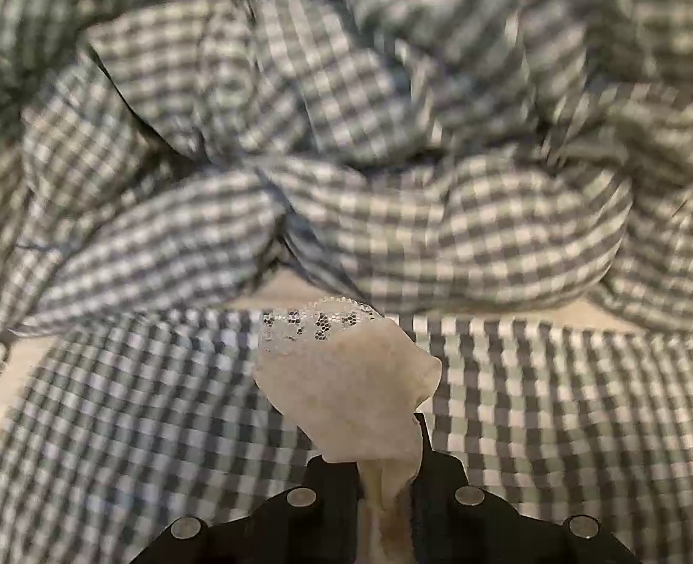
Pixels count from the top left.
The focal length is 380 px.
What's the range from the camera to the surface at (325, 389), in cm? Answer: around 9.5 cm
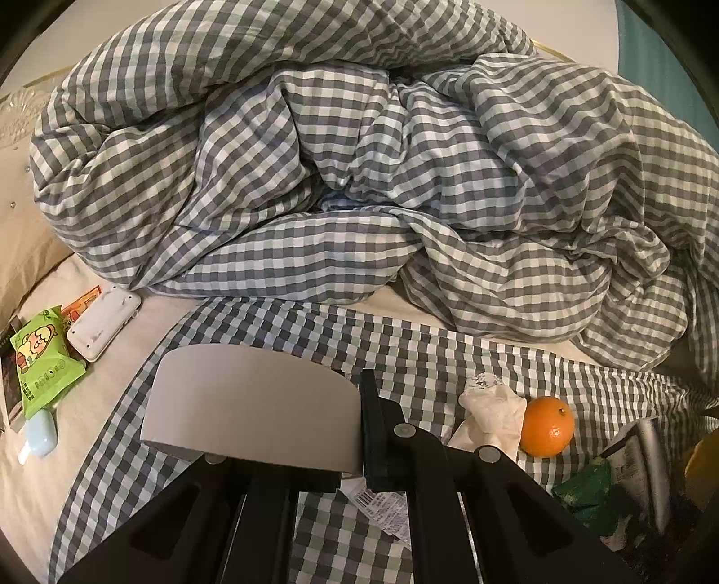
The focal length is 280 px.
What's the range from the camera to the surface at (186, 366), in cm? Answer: around 7.2 cm
